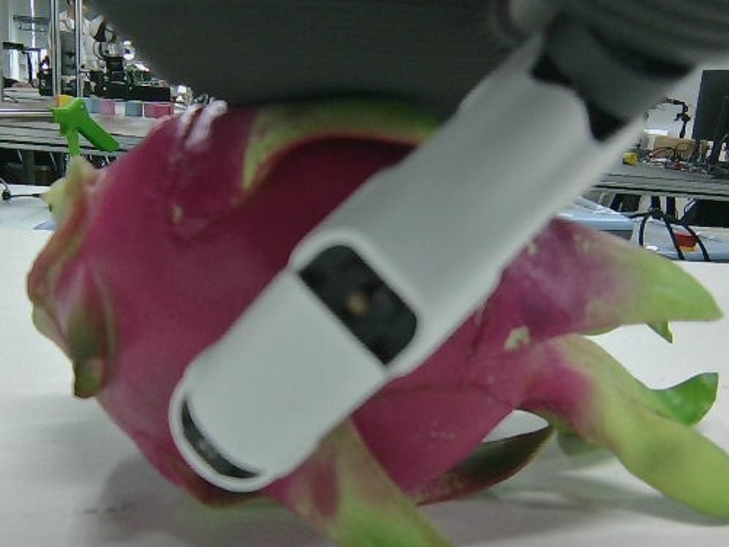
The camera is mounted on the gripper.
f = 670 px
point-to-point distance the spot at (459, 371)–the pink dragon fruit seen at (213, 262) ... 1.9 in
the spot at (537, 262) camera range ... 5.0 in
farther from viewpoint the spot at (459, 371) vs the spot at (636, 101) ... the spot at (459, 371)
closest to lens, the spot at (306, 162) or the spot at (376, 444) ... the spot at (306, 162)
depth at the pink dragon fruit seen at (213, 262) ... 4.3 in
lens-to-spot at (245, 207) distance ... 4.2 in
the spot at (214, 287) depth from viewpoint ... 4.3 in
